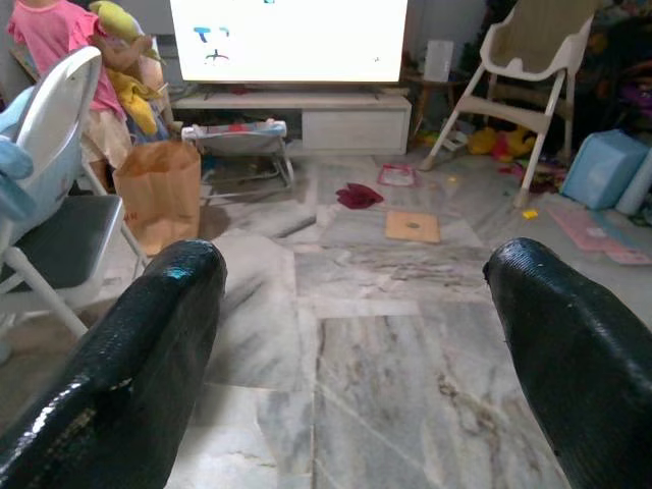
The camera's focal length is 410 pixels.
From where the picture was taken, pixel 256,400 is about 39.6 in away.
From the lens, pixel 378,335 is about 46.9 in away.
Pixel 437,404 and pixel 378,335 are 10.0 in apart.
